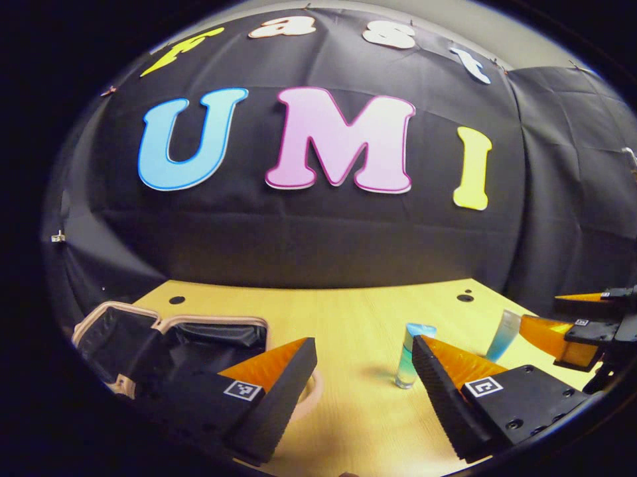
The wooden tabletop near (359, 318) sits 47.0cm from the camera.
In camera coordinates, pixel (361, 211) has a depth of 52.9cm.
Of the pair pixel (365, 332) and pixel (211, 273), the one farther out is pixel (211, 273).
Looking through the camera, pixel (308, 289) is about 63.3cm away.
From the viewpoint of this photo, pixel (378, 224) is 54.3cm away.
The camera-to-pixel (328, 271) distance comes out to 60.3cm.
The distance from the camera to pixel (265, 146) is 46.2cm.
